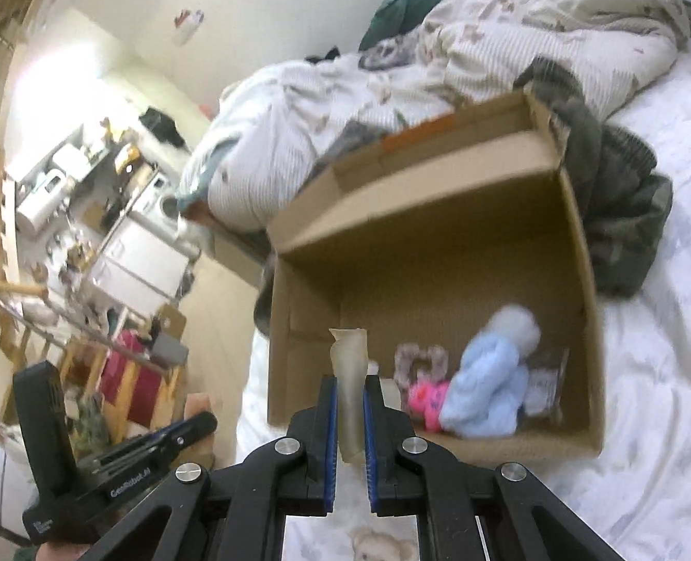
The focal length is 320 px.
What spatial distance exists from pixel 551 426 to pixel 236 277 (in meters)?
1.98

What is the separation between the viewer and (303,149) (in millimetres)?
582

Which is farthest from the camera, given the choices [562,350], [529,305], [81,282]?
[81,282]

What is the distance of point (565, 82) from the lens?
0.657ft

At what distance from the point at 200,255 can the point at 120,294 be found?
0.93m

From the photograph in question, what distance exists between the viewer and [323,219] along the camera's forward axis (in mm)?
371

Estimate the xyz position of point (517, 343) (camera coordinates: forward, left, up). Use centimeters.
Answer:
(20.9, -12.8, -4.5)

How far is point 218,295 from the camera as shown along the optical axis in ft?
6.61

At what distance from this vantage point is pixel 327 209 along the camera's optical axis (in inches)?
16.44

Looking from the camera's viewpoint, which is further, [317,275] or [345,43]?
[345,43]

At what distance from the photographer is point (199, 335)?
6.184 ft

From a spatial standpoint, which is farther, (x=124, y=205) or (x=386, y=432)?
(x=124, y=205)

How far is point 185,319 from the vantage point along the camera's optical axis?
215.6cm

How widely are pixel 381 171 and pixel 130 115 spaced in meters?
3.40

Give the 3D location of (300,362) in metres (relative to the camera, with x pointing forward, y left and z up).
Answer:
(0.331, 0.049, -0.088)

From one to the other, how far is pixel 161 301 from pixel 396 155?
2601 mm

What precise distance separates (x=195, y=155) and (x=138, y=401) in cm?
130.9

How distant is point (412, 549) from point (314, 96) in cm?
87.4

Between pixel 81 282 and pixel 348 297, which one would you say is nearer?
pixel 348 297

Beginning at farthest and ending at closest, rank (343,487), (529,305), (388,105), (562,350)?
(388,105), (343,487), (529,305), (562,350)

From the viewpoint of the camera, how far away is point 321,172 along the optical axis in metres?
0.48

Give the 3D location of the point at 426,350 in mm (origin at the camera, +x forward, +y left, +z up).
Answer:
(307, -81, -69)

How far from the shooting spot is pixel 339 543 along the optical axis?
0.800 feet
